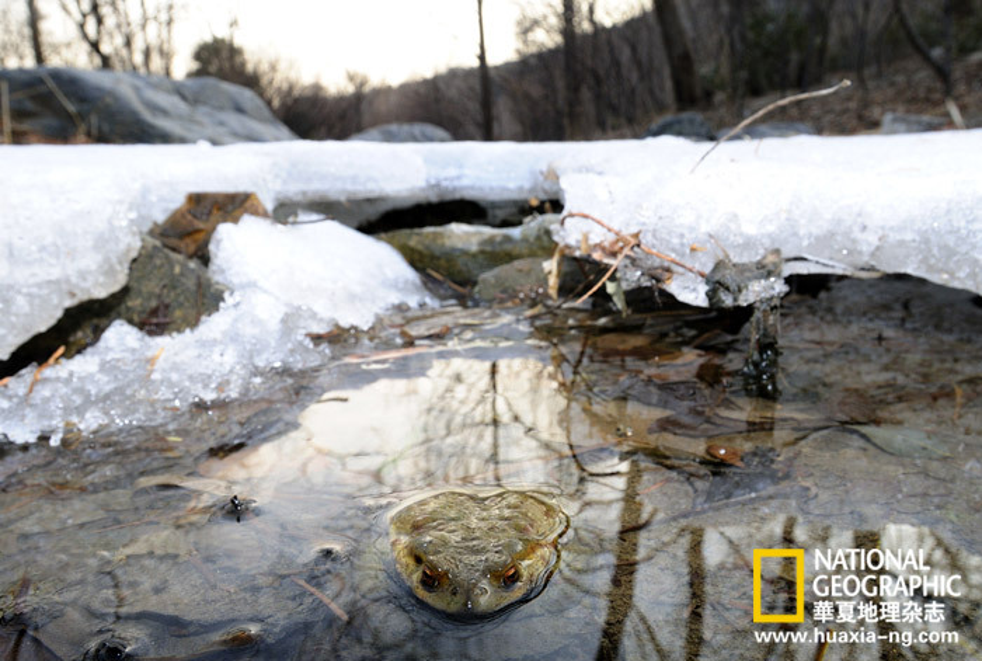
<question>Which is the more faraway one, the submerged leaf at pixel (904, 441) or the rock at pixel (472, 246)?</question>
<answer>the rock</answer>
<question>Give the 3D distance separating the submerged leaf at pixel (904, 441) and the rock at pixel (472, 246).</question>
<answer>328 millimetres</answer>
